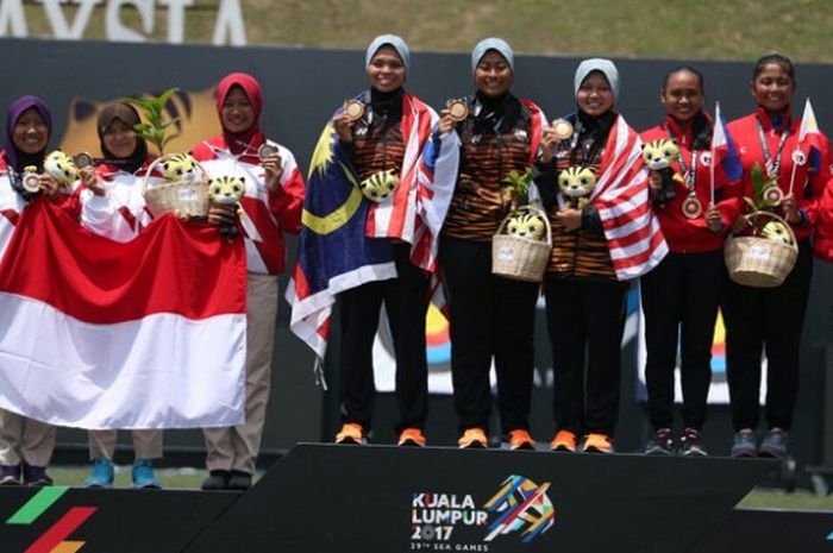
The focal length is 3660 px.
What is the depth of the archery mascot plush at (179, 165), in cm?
1614.1
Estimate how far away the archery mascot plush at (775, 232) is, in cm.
1589.1
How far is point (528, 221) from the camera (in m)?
15.672
